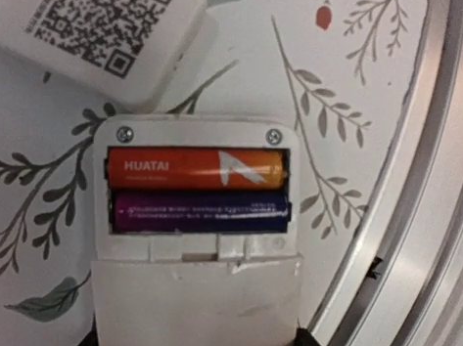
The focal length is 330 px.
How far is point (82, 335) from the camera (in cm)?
9.5
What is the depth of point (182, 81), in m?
0.091
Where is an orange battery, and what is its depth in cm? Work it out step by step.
Pixel: (135, 167)
Opposite edges: (108, 167), (284, 170)
Size in the image = √((284 - 108)² + (170 - 167)²) = 176 px
True size ≈ 4.5 cm
Distance = focal length × true size / size in the image = 330 × 4.5 / 176 = 8.4 cm
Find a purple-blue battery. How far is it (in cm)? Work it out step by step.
Pixel: (139, 211)
Opposite edges: (113, 212), (289, 212)
Size in the image = 289 - 113 = 176 px
True size ≈ 4.5 cm
Distance = focal length × true size / size in the image = 330 × 4.5 / 176 = 8.4 cm
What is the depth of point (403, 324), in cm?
10.3
